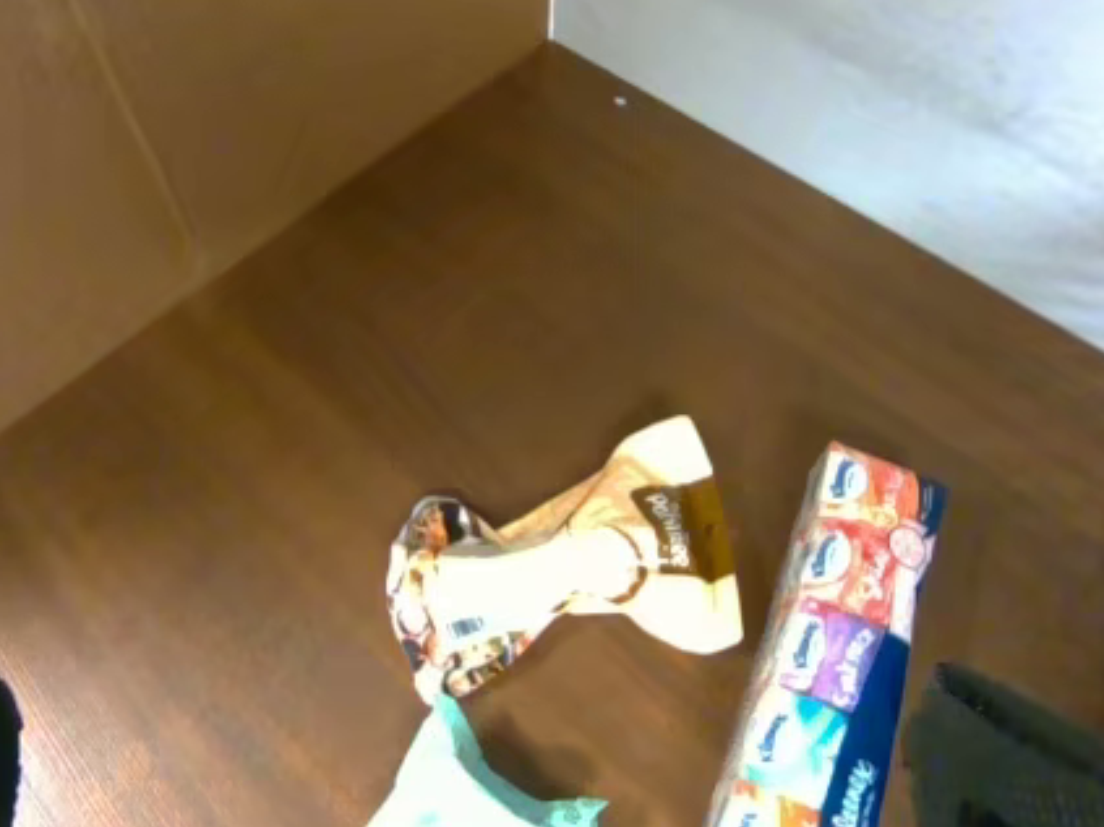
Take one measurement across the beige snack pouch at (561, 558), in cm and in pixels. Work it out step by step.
Actual size ≈ 21.5 cm
Opposite edges: (388, 591), (724, 529)
Size in pixels = √((724 - 388)² + (591 - 529)²) = 342 px
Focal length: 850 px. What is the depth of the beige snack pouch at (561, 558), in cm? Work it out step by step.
Depth = focal length × actual size / size in pixels = 850 × 21.5 / 342 = 53.4 cm
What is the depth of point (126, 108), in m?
0.55
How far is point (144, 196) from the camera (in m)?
0.60
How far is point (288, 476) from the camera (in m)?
0.59
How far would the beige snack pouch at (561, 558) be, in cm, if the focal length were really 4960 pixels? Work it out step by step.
Depth = focal length × actual size / size in pixels = 4960 × 21.5 / 342 = 311.8 cm
